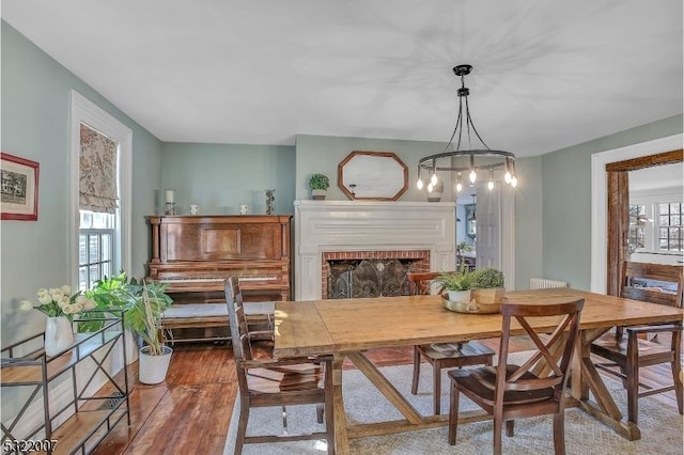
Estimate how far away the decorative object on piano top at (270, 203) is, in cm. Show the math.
Edge pixels: (270, 189), (270, 214)
Physical size ≈ 32.7 cm
Apparent size = 214 - 189 = 25 px
Focal length ≈ 380 px
Distance = focal length · physical size / apparent size = 380 · 32.7 / 25 = 497.0 cm
